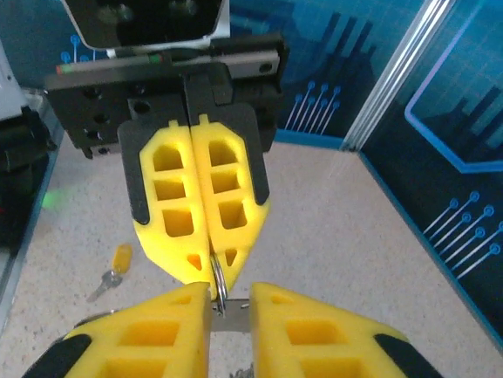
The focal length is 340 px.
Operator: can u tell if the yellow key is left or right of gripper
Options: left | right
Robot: left
